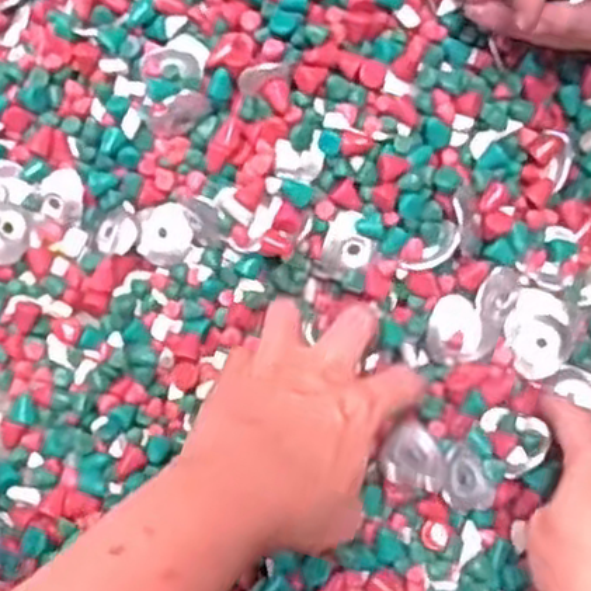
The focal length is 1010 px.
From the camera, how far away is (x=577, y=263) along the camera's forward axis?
0.538m

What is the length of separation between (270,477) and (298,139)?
0.192 m

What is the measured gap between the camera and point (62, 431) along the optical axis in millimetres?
542

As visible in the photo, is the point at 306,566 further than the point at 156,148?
No

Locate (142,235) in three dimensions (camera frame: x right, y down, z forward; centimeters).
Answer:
(-8.4, -3.3, 55.7)

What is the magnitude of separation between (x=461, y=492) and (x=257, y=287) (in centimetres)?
15.3

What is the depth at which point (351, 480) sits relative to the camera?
43.2cm

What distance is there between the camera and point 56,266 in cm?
56.5

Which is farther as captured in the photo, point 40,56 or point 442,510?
point 40,56

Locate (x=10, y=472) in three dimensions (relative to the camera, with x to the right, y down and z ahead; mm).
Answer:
(-149, 92, 542)

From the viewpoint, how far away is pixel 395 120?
526 mm

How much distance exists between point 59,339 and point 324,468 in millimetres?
195

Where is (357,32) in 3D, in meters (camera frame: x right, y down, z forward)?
(0.032, -0.137, 0.523)

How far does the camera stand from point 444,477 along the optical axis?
1.629 ft

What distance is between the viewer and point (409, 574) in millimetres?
502

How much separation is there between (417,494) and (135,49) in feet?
0.910

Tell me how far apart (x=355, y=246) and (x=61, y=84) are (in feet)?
0.611

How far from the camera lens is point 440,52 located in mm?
533

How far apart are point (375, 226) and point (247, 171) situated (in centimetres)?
7.3

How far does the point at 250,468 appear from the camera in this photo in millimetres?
414
